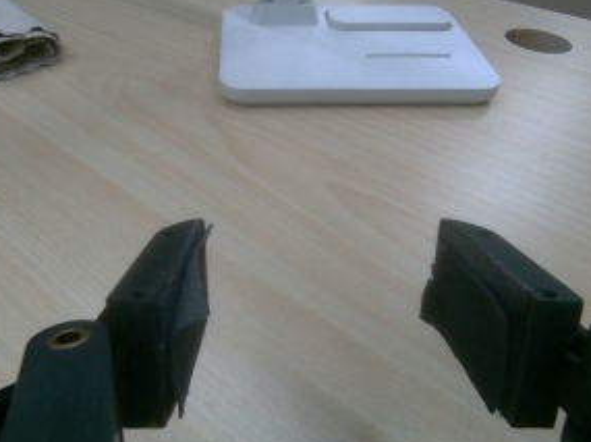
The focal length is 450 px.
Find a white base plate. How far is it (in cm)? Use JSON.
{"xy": [370, 54], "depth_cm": 28.3}
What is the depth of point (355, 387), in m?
0.144
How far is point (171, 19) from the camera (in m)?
0.357
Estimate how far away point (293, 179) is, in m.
0.216
